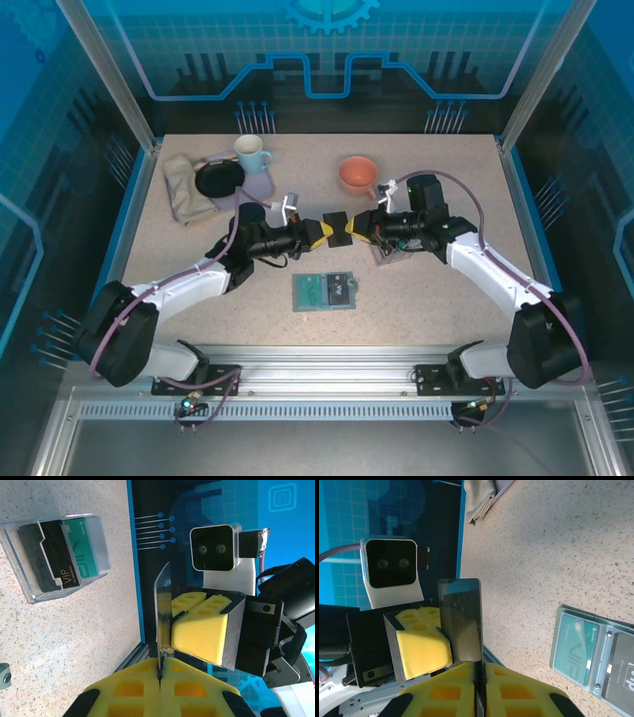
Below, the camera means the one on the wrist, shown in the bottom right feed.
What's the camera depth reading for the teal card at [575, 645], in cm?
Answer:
around 26.7cm
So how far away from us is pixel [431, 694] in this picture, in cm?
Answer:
around 6.5cm
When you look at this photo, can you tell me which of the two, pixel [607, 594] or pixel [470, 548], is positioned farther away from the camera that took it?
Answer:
pixel [470, 548]
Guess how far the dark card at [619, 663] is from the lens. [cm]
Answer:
around 21.7cm
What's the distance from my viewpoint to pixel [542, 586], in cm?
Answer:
around 33.7cm
